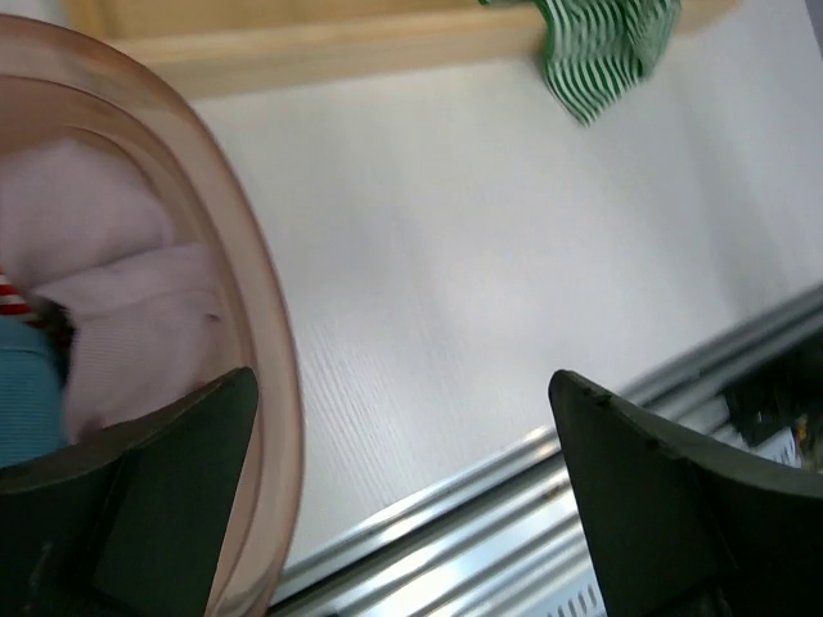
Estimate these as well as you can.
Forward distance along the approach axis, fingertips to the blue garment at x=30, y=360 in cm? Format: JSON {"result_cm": 2.7}
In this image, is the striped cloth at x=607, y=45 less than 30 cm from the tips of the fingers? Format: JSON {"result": false}
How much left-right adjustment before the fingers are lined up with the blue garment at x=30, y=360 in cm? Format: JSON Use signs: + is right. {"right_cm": -14.7}
